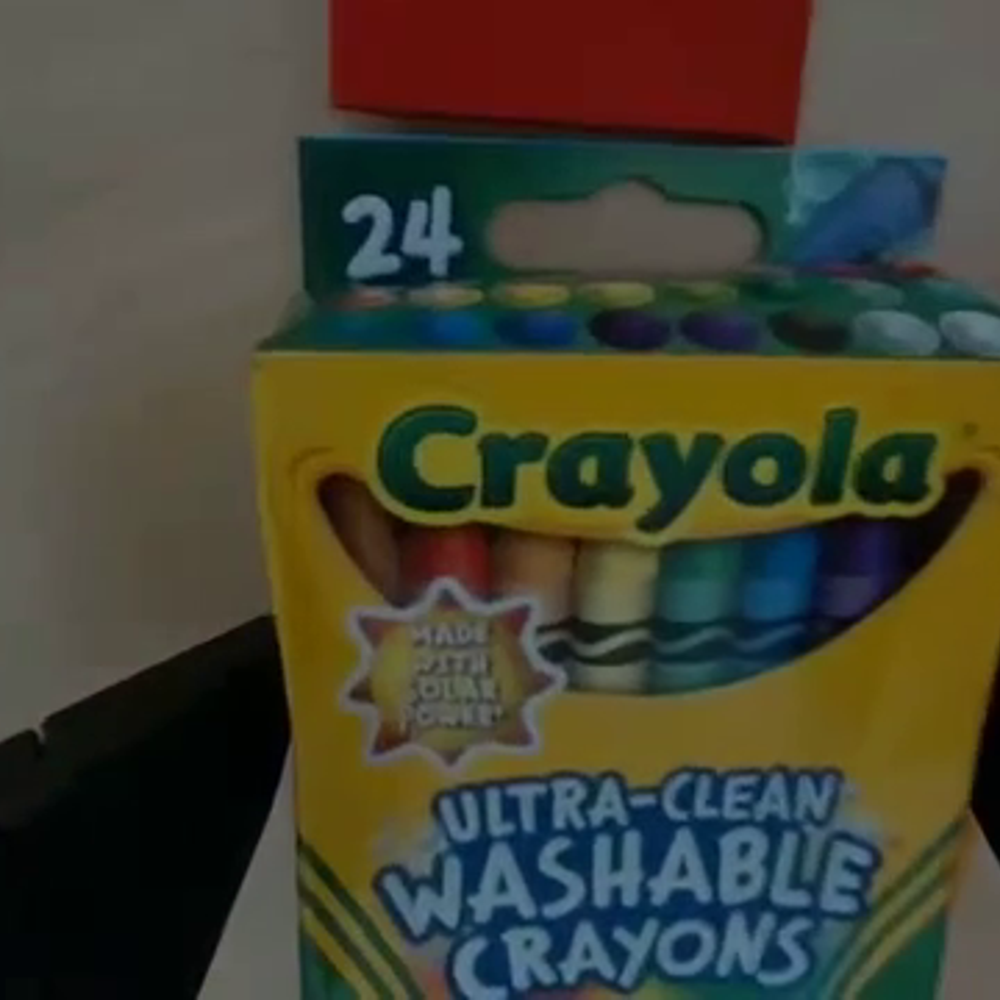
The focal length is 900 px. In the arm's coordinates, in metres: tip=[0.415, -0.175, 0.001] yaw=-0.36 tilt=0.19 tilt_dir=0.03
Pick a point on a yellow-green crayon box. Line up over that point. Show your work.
Yellow-green crayon box: pixel (645, 495)
Spot straight below the gripper: (628, 665)
Error right in the picture ~ -0.005 m
Error up in the picture ~ 0.028 m
Picture right, in the arm's axes = (cos(yaw), sin(yaw)) = (cos(-0.36), sin(-0.36)) = (0.936, -0.352)
Picture up, in the arm's axes = (-sin(yaw), cos(yaw)) = (0.352, 0.936)
Move = error right * picture right + error up * picture up = -0.005 * (0.936, -0.352) + 0.028 * (0.352, 0.936) = (0.005, 0.028) m
Goal = tip + move = (0.415, -0.175) + (0.005, 0.028) = (0.420, -0.147) m
Distance to move = sqrt(0.005**2 + 0.028**2) = 0.028 m
Lined up before moving (within 0.02 m)? 0.028 >= 0.02, so no
